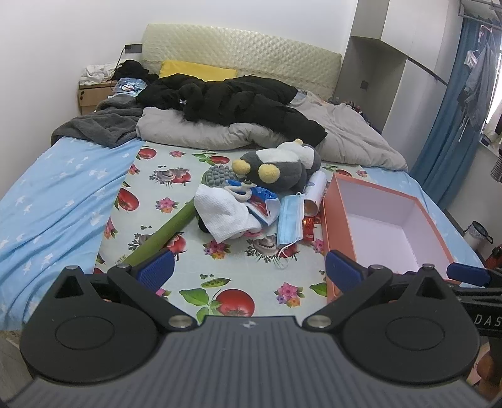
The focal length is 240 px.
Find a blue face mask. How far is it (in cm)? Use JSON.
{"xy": [290, 231], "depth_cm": 53.4}
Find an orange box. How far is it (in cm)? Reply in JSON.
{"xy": [372, 222], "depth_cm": 65.9}
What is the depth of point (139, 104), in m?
1.015
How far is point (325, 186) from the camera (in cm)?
72.8
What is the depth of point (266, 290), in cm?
42.4
